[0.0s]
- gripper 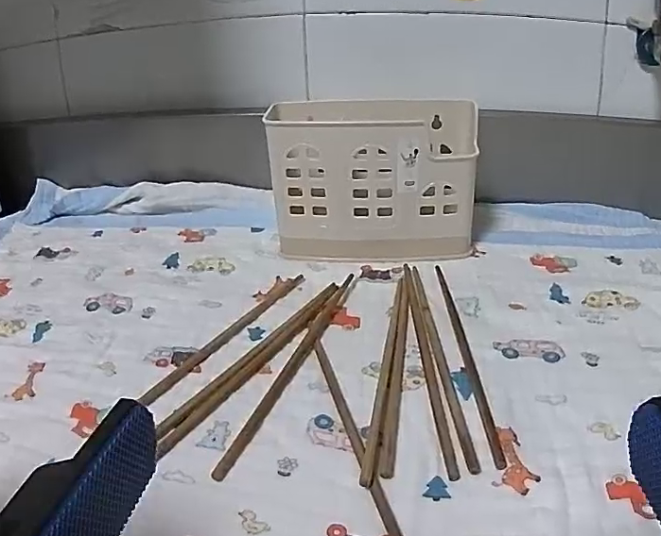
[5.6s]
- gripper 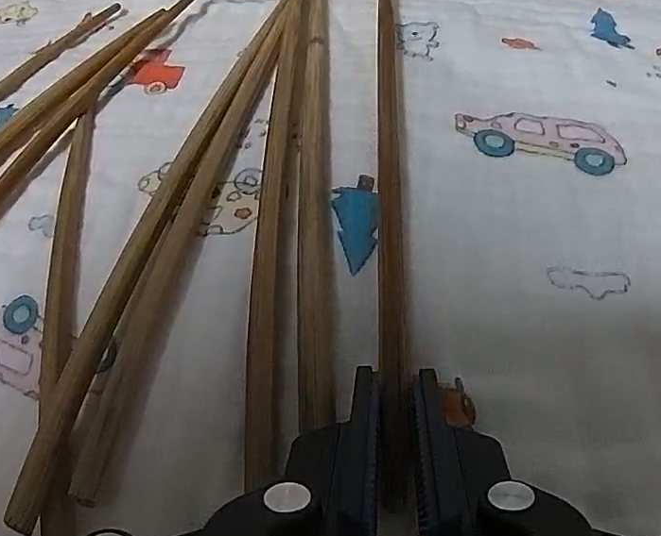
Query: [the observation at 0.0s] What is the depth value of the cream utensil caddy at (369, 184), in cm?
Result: It's about 52.6 cm away.
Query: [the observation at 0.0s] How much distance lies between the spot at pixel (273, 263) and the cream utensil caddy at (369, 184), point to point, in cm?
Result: My estimate is 12.6 cm.
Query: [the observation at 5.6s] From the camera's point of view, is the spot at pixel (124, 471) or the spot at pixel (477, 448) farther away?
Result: Probably the spot at pixel (124, 471).
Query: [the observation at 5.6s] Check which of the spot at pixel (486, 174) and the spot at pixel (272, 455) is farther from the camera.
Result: That would be the spot at pixel (486, 174).
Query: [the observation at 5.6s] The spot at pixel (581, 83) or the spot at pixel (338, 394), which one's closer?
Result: The nearer one is the spot at pixel (338, 394).
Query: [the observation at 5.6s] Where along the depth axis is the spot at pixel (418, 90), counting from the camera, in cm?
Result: Somewhere near 19.6 cm.
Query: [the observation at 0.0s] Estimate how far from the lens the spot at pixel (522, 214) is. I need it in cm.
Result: Close to 62.1 cm.
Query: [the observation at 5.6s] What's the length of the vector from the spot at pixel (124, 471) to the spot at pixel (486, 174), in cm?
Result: My estimate is 12.9 cm.
